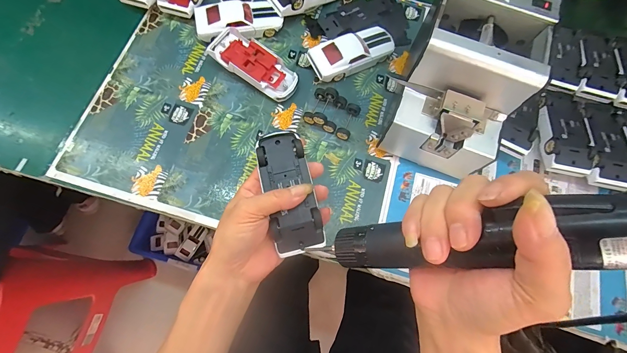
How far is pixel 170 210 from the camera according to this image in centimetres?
37.9

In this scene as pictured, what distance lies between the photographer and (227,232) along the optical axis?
0.273 metres

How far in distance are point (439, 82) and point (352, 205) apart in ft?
0.601

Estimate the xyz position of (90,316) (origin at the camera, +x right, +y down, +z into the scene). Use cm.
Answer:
(-59.7, 37.5, 79.0)

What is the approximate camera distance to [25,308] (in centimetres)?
61.9

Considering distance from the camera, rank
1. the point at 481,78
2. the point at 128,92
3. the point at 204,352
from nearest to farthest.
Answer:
the point at 204,352 → the point at 481,78 → the point at 128,92

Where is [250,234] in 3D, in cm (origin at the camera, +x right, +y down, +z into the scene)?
(-5.8, 5.3, 27.1)

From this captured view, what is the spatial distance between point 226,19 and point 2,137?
0.342m

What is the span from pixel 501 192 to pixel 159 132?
407mm

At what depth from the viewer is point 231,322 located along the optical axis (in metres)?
0.295

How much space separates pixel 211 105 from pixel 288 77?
0.387ft

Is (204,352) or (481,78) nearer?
(204,352)

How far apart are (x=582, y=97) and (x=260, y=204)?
0.491m

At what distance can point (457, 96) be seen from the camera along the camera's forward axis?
32.6cm

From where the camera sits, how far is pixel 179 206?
38.0 centimetres

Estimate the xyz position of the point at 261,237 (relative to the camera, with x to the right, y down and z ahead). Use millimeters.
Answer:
(-50, 59, 283)

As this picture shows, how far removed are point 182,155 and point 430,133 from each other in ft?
1.043

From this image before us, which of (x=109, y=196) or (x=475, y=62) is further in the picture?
(x=109, y=196)

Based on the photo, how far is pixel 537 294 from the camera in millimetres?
154

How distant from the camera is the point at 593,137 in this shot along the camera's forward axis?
15.77 inches

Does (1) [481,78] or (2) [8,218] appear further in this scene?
(2) [8,218]

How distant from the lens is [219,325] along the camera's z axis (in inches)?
11.25

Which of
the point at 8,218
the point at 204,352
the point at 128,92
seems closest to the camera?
the point at 204,352
